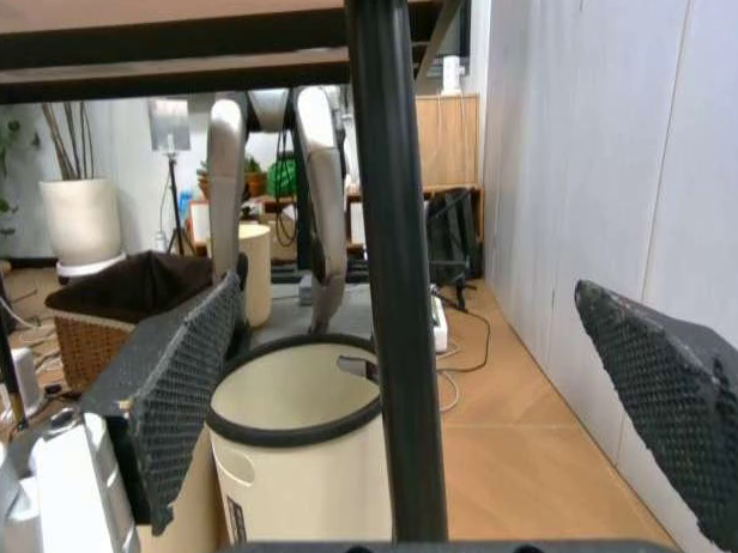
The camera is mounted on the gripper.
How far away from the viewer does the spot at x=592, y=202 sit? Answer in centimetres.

107.0

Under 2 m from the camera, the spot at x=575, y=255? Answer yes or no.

yes

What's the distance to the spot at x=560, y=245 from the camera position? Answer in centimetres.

126.0

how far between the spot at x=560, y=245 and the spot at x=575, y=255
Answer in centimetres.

10.7

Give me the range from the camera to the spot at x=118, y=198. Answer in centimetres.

272.4

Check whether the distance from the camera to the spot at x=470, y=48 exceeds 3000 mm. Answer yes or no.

no

